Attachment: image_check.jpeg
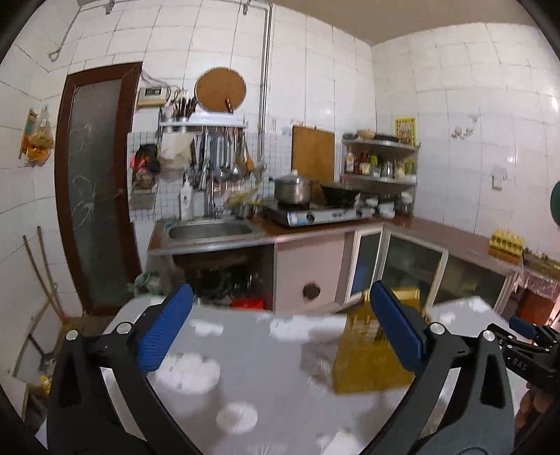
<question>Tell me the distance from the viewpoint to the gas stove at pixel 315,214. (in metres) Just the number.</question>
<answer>1.26</answer>
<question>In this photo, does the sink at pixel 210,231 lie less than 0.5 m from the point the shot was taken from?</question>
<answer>No.</answer>
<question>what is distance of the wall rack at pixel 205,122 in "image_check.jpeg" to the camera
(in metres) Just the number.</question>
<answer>1.23</answer>
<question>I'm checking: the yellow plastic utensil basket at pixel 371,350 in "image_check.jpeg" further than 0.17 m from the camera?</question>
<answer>Yes.</answer>
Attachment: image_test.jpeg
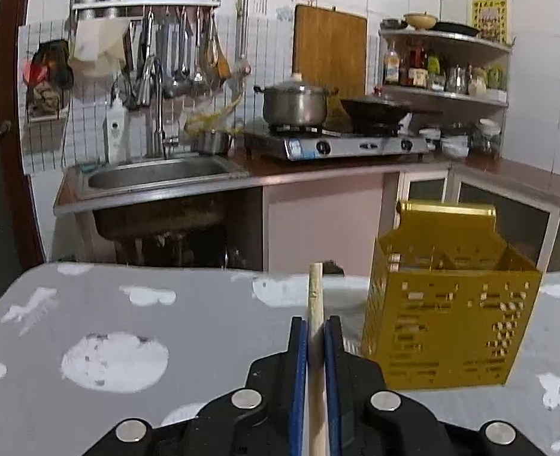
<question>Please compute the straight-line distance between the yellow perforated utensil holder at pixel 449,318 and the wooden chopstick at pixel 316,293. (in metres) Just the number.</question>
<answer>0.21</answer>
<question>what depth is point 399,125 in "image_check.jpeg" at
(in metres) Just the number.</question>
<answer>1.80</answer>
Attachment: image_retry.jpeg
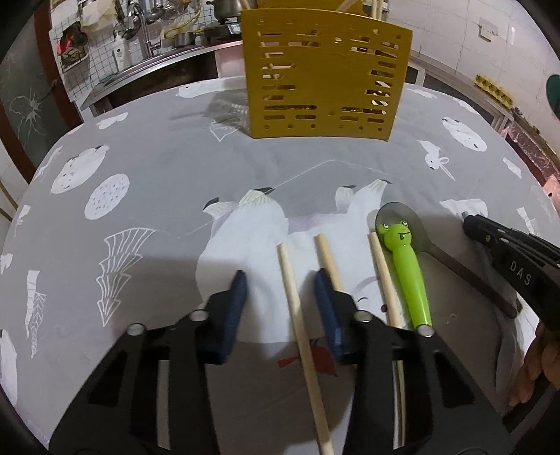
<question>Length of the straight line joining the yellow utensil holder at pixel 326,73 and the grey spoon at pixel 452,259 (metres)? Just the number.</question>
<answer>0.18</answer>
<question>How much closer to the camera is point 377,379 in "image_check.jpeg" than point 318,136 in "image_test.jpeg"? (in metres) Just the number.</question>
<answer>1.07</answer>
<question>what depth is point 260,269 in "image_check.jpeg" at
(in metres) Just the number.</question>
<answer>1.28</answer>
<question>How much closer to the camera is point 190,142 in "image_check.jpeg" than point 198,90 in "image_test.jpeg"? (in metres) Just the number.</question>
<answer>0.23</answer>
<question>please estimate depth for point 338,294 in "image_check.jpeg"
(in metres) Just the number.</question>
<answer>1.53</answer>
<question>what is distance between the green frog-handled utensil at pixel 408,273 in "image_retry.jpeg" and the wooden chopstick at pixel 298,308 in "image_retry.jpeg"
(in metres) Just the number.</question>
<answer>0.07</answer>
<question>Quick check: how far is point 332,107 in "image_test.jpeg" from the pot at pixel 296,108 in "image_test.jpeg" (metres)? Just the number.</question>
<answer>0.46</answer>
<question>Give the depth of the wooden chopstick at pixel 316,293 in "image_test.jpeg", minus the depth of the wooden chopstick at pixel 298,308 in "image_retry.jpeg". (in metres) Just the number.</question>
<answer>0.02</answer>
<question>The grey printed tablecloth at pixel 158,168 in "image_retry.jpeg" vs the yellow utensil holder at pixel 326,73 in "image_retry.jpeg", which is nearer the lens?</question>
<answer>yellow utensil holder</answer>
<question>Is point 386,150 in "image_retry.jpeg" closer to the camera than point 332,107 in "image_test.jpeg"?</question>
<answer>Yes.</answer>
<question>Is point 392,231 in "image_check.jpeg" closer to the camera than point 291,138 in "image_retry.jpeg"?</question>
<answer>No.</answer>
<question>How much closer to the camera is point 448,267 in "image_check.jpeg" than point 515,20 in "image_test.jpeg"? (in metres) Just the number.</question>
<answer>0.45</answer>
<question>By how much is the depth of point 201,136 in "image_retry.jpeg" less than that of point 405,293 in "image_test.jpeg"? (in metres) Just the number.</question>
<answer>0.08</answer>
